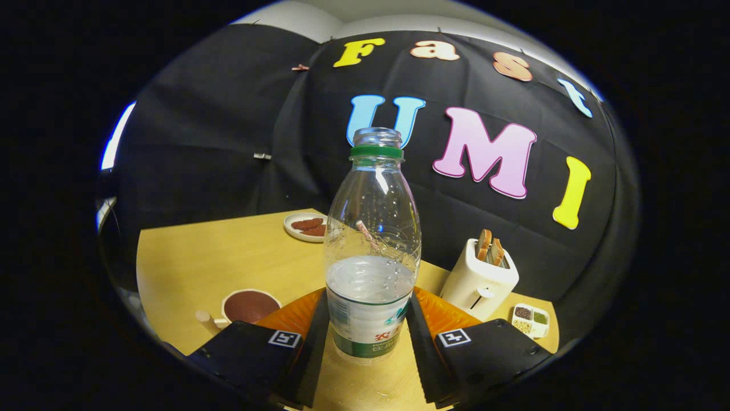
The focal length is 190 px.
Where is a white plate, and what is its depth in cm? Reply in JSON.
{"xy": [295, 217], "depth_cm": 65.0}
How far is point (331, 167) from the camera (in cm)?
79.6
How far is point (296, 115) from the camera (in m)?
0.864
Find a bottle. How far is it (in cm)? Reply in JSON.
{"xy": [373, 224], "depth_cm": 9.3}
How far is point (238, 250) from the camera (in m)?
0.370
